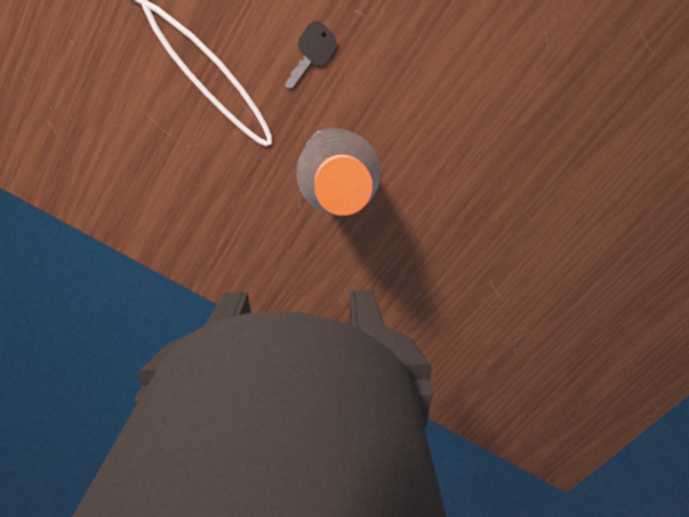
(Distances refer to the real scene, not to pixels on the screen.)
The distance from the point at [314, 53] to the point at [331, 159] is 6 inches.
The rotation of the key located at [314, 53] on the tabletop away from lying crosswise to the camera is 50°.
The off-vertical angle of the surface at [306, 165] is 25°.
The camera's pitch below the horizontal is 68°.
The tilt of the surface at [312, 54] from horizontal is 1°.
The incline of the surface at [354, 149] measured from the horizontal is 66°.
